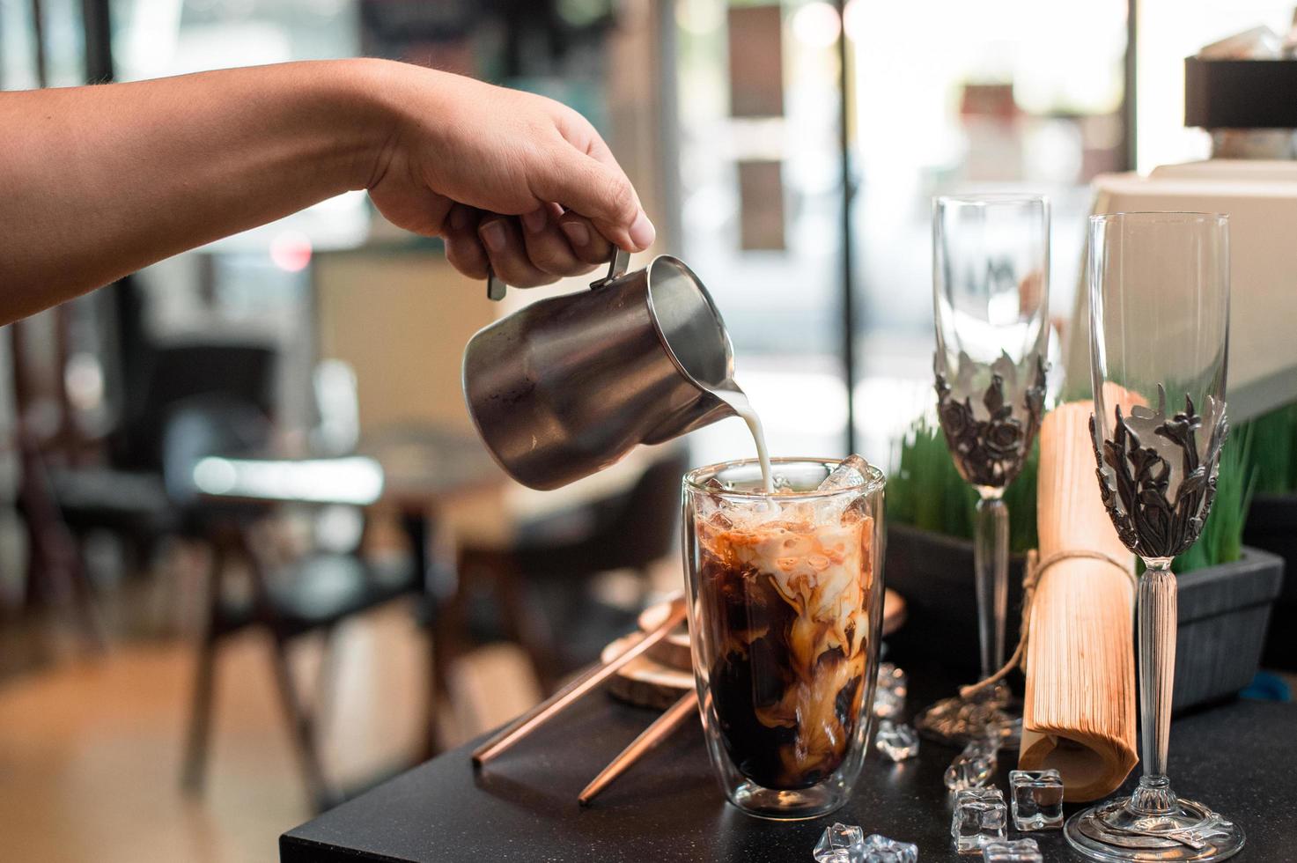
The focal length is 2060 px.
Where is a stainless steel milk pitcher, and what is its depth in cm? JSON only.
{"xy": [597, 372], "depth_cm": 82.7}
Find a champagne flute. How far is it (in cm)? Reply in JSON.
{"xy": [1159, 483], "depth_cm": 73.5}
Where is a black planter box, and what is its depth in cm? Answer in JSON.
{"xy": [1198, 638], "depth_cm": 85.8}
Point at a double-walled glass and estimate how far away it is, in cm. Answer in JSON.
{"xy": [784, 630], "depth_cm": 75.8}
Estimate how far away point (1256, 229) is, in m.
0.944
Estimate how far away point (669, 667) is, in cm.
91.0
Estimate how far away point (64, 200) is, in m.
0.862
